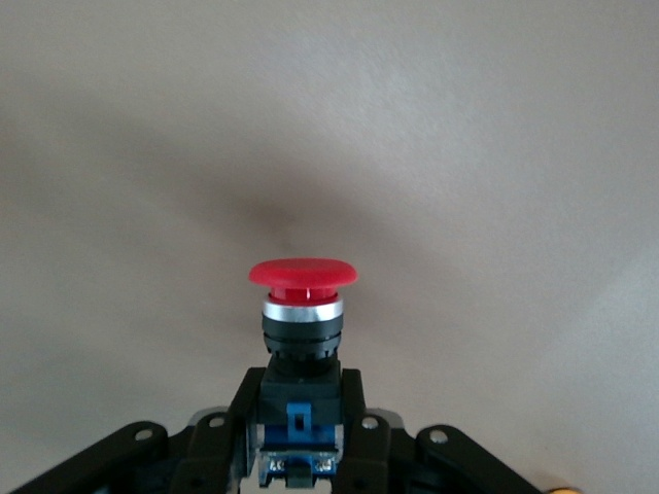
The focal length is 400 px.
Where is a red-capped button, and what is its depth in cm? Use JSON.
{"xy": [299, 280], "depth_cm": 13.6}
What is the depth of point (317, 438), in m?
0.138
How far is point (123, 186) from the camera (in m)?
0.237
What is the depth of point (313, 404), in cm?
13.5
